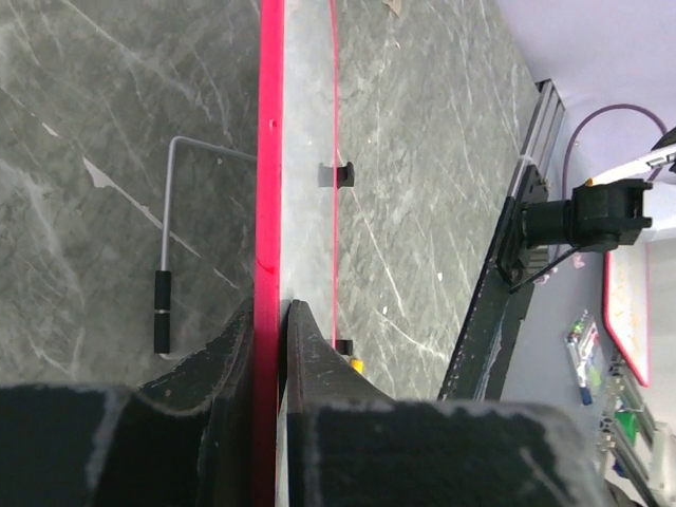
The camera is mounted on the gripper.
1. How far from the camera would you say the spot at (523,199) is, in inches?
27.3 in
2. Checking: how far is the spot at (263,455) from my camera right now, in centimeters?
10.4 cm
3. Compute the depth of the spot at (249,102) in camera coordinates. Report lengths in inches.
14.3 in
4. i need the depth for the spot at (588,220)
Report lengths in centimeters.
59.3 cm
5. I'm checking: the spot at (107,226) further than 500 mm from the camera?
no
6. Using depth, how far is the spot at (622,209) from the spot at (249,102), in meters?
0.469 m
